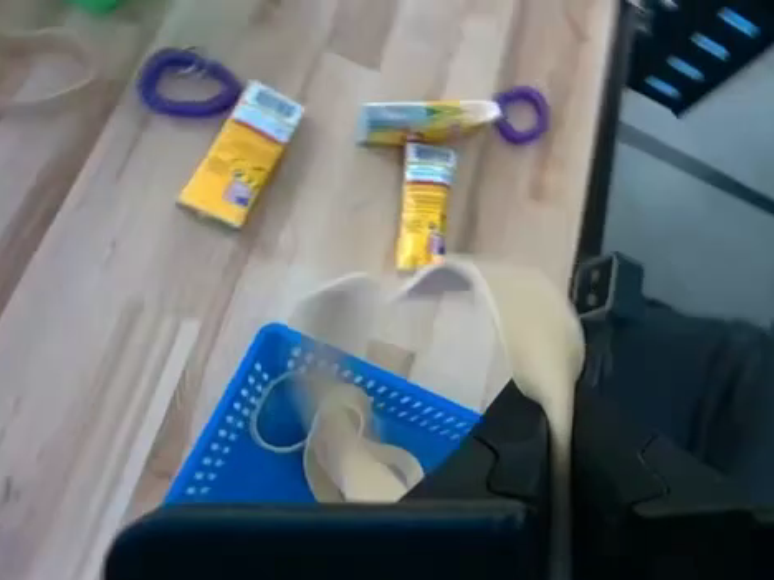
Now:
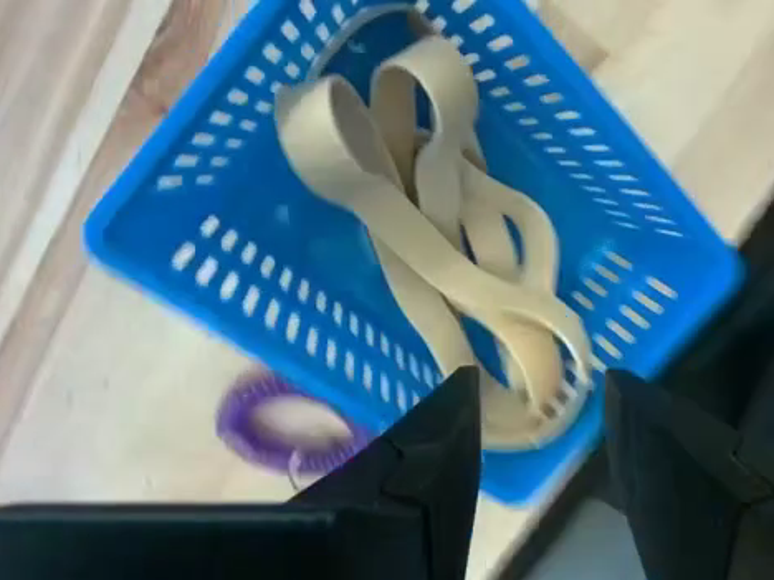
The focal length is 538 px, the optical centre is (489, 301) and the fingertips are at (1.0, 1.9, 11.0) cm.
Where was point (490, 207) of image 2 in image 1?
[379, 461]
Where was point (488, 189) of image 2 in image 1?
[376, 449]
